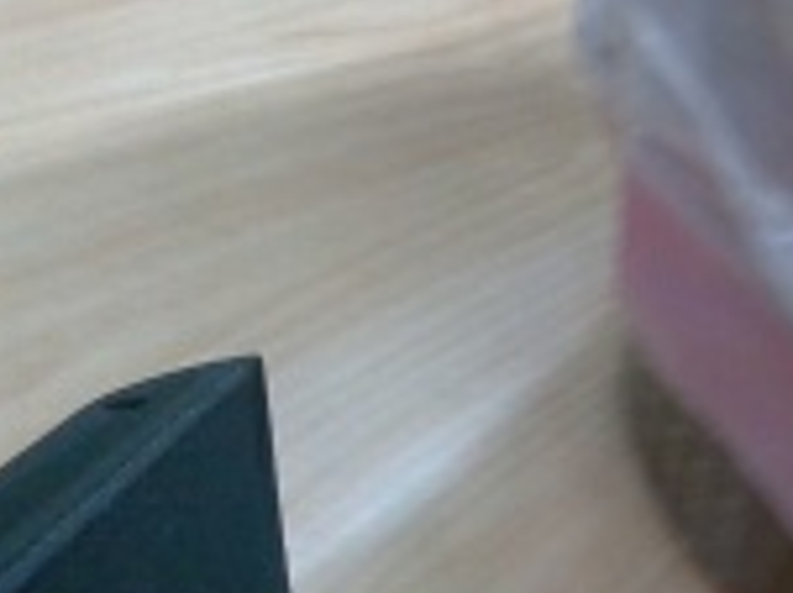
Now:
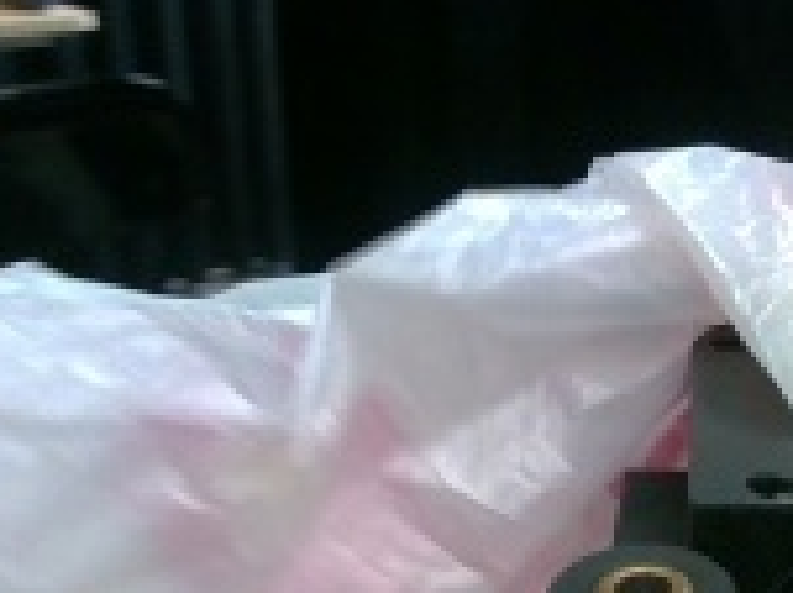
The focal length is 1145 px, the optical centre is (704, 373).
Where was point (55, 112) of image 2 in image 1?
out of view
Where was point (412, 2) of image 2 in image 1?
out of view
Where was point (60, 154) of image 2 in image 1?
out of view
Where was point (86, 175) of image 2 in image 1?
out of view
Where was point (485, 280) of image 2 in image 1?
out of view
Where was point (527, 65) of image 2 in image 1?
out of view
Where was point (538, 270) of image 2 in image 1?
out of view
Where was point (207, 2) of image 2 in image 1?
out of view
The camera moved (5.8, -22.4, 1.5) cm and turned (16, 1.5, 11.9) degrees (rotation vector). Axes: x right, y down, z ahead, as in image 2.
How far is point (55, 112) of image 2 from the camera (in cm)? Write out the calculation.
Match in image 1: out of view, so can't triangulate
Depth ≈ 100.2 cm
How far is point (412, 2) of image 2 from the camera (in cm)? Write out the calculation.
Match in image 1: out of view, so can't triangulate
Depth ≈ 161.1 cm
